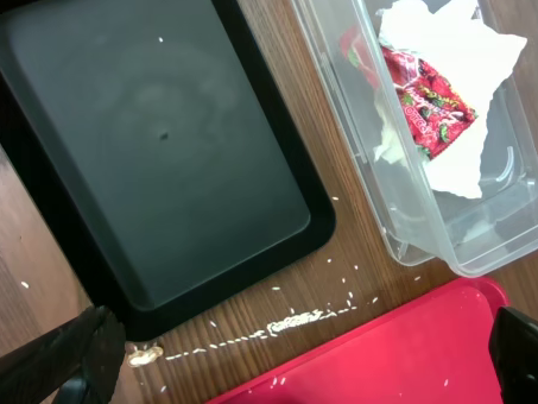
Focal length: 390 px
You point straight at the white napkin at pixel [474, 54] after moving fifteen centimetres to the right and three centimetres up.
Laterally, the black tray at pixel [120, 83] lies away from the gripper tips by fifteen centimetres to the left.
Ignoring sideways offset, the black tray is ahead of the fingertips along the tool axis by twenty-four centimetres.
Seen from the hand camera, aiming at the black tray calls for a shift up.
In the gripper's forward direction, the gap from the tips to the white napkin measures twenty-nine centimetres.
